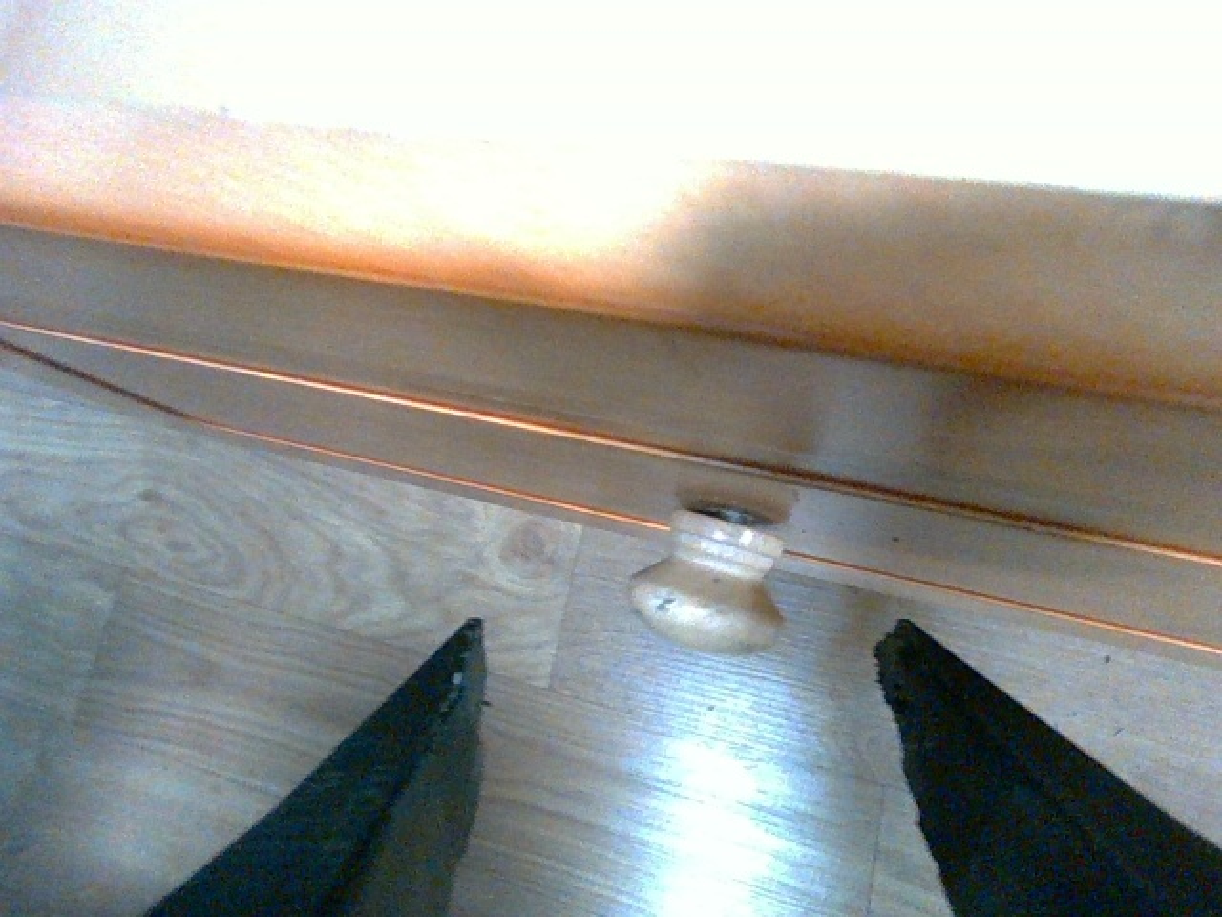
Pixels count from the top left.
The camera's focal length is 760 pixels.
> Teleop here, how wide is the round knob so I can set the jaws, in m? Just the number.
0.021
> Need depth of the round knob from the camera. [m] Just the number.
0.115
